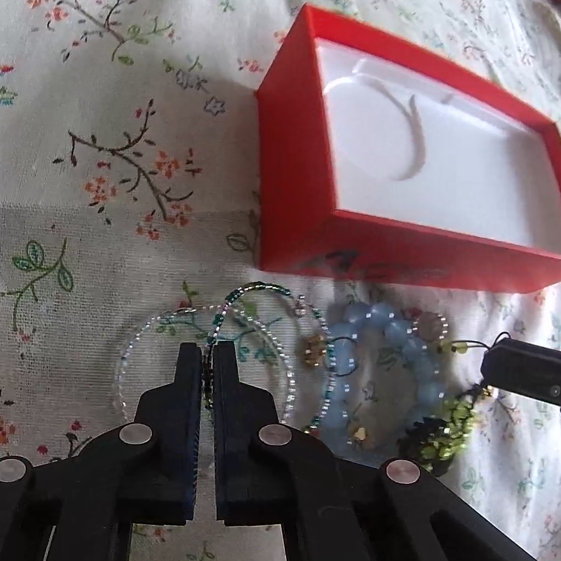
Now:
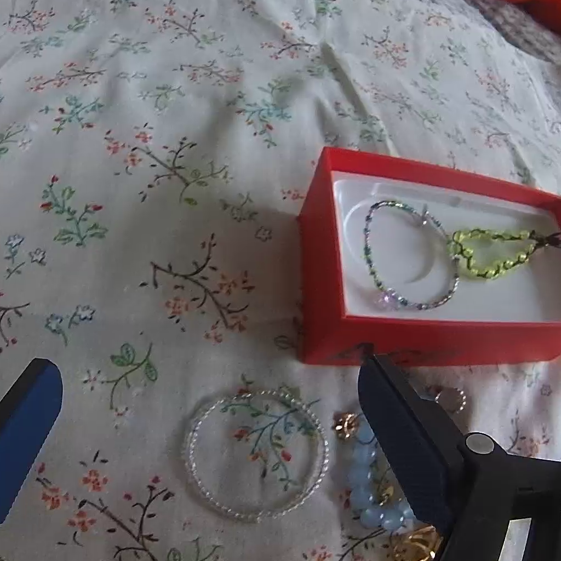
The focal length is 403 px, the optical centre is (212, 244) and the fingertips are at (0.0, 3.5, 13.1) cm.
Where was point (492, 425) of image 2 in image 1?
[470, 360]
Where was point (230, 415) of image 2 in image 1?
[169, 337]
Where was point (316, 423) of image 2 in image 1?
[279, 349]
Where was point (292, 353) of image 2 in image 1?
[248, 257]
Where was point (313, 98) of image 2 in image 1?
out of view
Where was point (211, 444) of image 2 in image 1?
[145, 376]
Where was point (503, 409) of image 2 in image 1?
[480, 343]
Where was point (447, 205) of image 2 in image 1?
[436, 101]
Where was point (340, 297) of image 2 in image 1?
[329, 186]
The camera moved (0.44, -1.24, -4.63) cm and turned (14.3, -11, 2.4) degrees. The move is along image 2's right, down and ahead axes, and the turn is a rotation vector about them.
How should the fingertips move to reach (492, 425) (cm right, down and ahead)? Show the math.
In image 1: (470, 360)
Lens distortion: too large to triangulate
Estimated depth ≈ 16.7 cm
Right of the camera ≈ 15.5 cm
Down from the camera ≈ 10.1 cm
Offset = (right, down, depth) − fingertips = (15.5, 10.1, 16.7) − (0.0, 3.5, 13.1) = (15.5, 6.6, 3.6) cm
Between the fingers? no
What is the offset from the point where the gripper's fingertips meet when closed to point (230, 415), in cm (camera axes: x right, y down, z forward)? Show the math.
In image 1: (169, 337)
Lens distortion: too large to triangulate
Estimated depth ≈ 17.2 cm
Right of the camera ≈ 0.8 cm
Down from the camera ≈ 7.8 cm
Offset = (right, down, depth) − fingertips = (0.8, 7.8, 17.2) − (0.0, 3.5, 13.1) = (0.8, 4.3, 4.1) cm
Between the fingers? no
